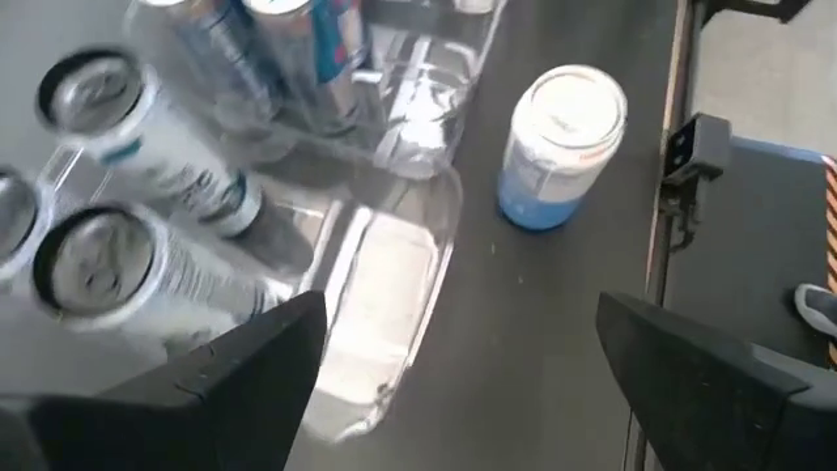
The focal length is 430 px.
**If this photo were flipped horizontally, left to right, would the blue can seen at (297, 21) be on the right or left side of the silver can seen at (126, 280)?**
left

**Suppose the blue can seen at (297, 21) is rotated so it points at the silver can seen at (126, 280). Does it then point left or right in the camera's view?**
left

